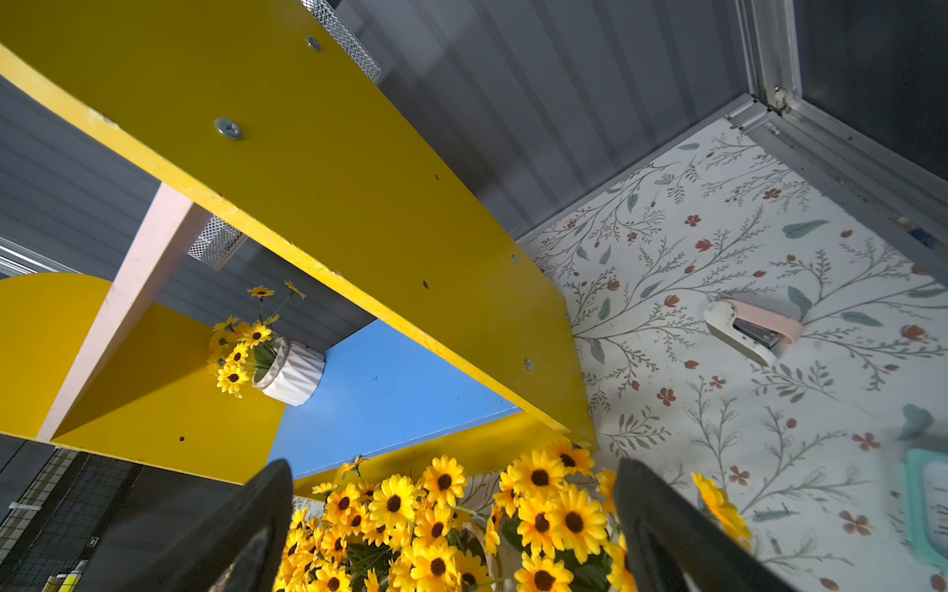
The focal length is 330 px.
**Question:** Is the pink stapler seen at 751,330 to the gripper's left or to its right?
**Answer:** Right, I think.

**Question:** gripper pushed 30 cm where it points... still short of the pink stapler seen at 751,330? Write 1 for yes and 0 for no.
**Answer:** 0

